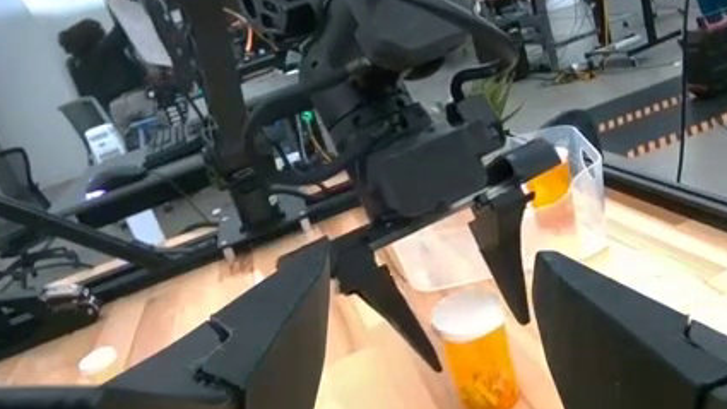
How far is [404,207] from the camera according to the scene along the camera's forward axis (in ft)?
0.913

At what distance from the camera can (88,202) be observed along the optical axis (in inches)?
44.38

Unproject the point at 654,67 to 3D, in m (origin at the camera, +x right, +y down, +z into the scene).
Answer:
(2.088, -0.982, 3.815)

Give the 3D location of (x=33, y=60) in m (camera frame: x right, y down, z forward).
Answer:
(-2.787, -1.219, 4.696)

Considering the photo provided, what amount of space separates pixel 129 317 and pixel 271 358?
2.224ft

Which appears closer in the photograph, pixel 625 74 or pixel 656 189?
pixel 656 189

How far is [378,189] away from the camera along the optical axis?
0.958 ft

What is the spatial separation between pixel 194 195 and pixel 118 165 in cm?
20.5

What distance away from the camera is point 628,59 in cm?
419.3

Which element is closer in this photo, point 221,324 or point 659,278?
point 221,324

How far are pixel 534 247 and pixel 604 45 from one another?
447.5 centimetres

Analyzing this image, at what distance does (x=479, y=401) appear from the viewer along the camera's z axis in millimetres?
340

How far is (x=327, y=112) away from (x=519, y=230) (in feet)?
0.439

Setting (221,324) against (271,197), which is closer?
(221,324)

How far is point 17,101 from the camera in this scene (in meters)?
4.735

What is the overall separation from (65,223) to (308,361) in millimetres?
756

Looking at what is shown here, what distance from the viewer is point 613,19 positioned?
14.992 ft

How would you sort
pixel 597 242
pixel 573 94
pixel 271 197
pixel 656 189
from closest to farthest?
1. pixel 597 242
2. pixel 656 189
3. pixel 271 197
4. pixel 573 94

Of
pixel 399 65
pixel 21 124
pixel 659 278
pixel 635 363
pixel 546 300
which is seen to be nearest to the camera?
pixel 635 363

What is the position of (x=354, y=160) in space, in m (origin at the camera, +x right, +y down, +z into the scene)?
(-0.004, -0.025, 0.311)

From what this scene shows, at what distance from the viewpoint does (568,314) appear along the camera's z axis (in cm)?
8.9

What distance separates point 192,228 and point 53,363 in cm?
30.4

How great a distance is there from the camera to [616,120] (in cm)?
311.3
